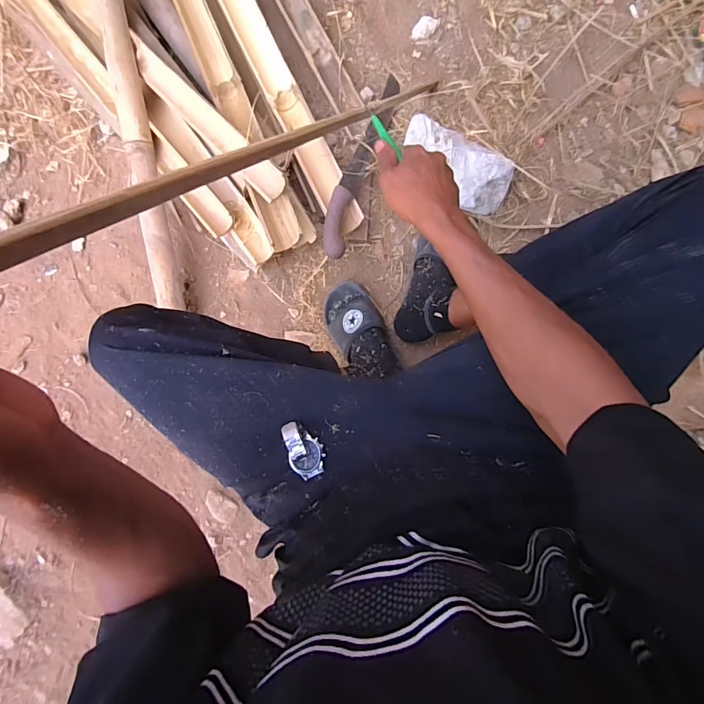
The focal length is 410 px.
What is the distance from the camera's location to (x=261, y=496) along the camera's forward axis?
0.486 metres

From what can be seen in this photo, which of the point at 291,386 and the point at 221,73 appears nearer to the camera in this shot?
the point at 291,386

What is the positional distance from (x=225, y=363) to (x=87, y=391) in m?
0.610

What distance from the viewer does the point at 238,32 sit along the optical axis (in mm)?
729

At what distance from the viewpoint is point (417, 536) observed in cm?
37.2

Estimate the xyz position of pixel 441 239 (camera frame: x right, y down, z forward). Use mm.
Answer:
(84, -108, 377)

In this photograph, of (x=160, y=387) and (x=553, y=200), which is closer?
(x=160, y=387)

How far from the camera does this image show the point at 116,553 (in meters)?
0.266

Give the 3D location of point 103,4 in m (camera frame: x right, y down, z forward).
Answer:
(-0.456, -0.638, 0.668)

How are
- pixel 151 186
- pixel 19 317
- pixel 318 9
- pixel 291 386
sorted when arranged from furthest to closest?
pixel 19 317
pixel 318 9
pixel 291 386
pixel 151 186

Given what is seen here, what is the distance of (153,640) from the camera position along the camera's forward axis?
28.5 cm

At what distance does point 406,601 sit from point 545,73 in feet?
2.890

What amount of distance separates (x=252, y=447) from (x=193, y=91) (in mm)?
639

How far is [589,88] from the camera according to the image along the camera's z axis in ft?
2.313

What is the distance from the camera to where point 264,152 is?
0.320 m

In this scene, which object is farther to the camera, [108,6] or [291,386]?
[108,6]

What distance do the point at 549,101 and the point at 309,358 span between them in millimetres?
646

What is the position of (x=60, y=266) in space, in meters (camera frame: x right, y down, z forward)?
(-0.680, -0.203, 0.909)

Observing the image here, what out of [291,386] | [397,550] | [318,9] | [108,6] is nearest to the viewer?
[397,550]

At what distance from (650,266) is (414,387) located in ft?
0.820

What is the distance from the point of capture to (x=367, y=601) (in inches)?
12.21

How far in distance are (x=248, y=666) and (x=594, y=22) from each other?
3.581 feet

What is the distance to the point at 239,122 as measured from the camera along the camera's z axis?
71.1 centimetres
